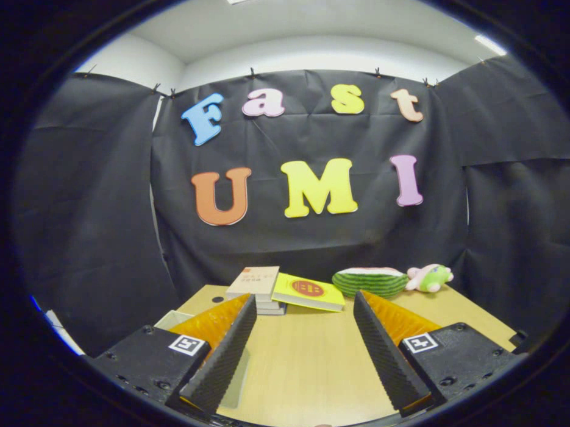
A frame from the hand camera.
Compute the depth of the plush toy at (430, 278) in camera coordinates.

22.2 inches.

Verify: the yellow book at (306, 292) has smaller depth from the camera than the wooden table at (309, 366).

No.

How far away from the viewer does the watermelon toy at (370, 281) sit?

24.9 inches.

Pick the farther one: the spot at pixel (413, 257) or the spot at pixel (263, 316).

The spot at pixel (413, 257).

